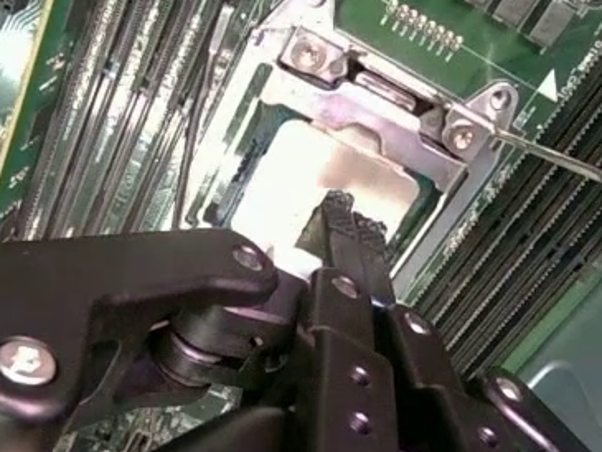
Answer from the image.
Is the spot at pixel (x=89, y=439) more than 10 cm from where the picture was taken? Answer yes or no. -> Yes
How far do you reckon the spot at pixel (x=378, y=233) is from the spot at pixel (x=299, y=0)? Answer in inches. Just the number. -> 2.4
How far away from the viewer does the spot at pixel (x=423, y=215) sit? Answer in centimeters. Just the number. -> 19.0
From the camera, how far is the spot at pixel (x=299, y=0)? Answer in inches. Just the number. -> 6.6
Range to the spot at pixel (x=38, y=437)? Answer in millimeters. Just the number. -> 67
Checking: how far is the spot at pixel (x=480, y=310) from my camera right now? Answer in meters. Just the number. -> 0.208
